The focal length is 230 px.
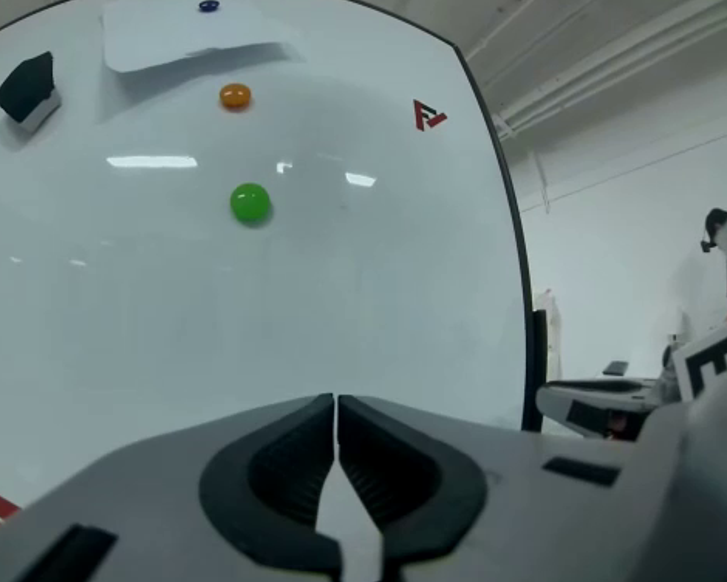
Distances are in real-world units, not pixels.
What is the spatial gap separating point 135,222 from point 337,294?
0.170m

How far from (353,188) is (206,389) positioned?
20.4cm

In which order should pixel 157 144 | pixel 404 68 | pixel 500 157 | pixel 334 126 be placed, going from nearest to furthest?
pixel 157 144 → pixel 334 126 → pixel 404 68 → pixel 500 157

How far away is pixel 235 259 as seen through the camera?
0.155m

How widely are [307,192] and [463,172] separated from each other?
20.9 cm

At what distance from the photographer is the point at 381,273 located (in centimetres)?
20.3

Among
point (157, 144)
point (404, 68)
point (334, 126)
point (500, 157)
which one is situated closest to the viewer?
point (157, 144)

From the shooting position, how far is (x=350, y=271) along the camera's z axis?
191 millimetres

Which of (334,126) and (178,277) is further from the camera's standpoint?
(334,126)

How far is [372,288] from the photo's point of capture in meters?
0.198

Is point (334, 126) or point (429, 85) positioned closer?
point (334, 126)

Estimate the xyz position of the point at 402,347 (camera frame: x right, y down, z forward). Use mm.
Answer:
(35, 50, 205)

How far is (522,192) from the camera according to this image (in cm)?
206.3

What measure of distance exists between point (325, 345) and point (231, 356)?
0.231 ft

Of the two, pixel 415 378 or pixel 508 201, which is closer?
pixel 415 378

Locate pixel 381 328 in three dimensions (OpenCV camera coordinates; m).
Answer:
(0.015, 0.032, 0.198)

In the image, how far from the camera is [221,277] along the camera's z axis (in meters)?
0.149

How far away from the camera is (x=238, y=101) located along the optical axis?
15.8 cm

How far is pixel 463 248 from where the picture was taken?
0.251m

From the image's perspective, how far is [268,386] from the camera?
0.155 metres

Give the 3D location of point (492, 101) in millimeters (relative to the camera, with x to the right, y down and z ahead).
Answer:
(1529, -2113, 2051)

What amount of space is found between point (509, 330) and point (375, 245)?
207mm

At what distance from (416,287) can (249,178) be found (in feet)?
0.574
